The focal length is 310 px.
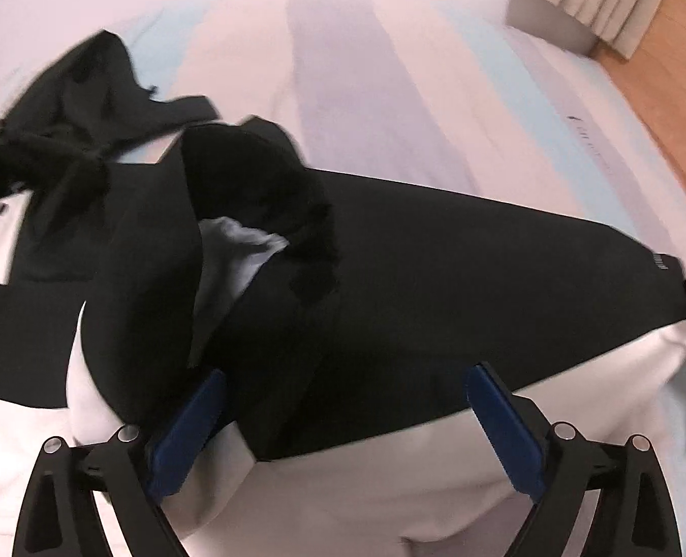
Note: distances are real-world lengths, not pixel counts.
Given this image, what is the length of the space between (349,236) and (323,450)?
0.11 metres

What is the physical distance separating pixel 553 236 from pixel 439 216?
0.360 feet

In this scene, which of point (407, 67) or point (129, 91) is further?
point (407, 67)

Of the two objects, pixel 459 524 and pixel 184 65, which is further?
pixel 184 65

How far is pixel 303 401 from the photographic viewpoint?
137 millimetres

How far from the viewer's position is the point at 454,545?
11.0 centimetres

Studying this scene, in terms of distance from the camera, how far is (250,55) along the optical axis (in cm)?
30.3

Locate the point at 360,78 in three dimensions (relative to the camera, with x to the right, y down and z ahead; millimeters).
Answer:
(19, -226, 303)

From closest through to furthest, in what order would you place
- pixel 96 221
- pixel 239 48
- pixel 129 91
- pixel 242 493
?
pixel 242 493 < pixel 96 221 < pixel 129 91 < pixel 239 48

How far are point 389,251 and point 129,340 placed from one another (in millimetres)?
140

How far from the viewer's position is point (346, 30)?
0.35m

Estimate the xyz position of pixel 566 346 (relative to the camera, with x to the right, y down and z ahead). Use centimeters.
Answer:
(15.1, 4.5, 16.8)

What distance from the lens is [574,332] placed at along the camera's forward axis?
0.571 ft

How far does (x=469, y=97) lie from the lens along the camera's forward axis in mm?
327

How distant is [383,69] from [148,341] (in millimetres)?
382

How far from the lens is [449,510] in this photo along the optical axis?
117mm

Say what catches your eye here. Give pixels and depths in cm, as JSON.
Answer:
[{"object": "black-and-white jacket", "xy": [399, 318], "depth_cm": 16.1}, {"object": "collar", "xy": [227, 236], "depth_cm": 13.0}]

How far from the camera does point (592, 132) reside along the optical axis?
1.277ft
